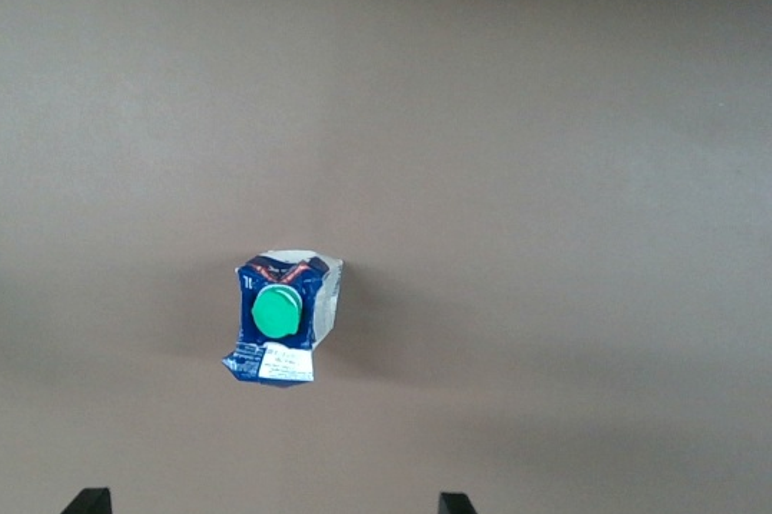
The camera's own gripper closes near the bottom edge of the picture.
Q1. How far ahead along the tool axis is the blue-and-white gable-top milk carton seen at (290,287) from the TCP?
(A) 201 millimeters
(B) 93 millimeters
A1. (A)

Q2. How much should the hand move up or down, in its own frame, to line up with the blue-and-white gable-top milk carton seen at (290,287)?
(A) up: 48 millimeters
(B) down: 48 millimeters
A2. (A)

